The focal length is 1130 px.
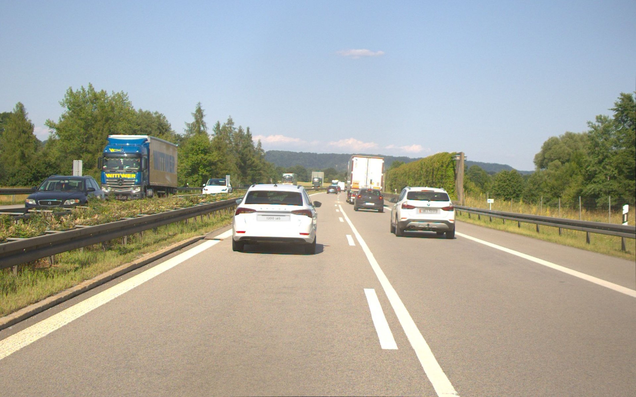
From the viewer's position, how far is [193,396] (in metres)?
7.92

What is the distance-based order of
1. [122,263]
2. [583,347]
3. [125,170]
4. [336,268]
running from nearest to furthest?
[583,347] < [122,263] < [336,268] < [125,170]

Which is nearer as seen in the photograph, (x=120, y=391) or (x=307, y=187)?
(x=120, y=391)

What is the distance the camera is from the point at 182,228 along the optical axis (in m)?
28.4

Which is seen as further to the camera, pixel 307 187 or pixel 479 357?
pixel 307 187

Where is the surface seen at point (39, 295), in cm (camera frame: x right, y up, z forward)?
(-317, -116, 1304)

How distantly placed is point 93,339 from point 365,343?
101 inches

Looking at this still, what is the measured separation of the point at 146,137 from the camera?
7066 centimetres

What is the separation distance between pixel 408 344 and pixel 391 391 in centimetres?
245

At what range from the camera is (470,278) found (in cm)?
1844

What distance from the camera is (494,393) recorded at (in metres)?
8.29

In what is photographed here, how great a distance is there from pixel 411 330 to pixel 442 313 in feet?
5.64

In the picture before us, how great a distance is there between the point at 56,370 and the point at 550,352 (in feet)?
14.4

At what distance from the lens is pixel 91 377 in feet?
28.5

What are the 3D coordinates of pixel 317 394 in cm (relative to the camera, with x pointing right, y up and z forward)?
(1, -142, 809)

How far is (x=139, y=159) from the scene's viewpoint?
7073 centimetres

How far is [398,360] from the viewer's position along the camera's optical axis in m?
9.72

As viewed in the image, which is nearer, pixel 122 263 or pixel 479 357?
pixel 479 357

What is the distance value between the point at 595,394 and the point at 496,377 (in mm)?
885

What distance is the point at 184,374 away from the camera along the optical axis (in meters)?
8.82

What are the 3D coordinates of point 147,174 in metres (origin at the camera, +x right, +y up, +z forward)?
(-10.18, 1.23, 68.62)

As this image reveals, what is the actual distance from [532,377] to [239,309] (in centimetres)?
503

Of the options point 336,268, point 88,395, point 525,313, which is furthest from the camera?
point 336,268
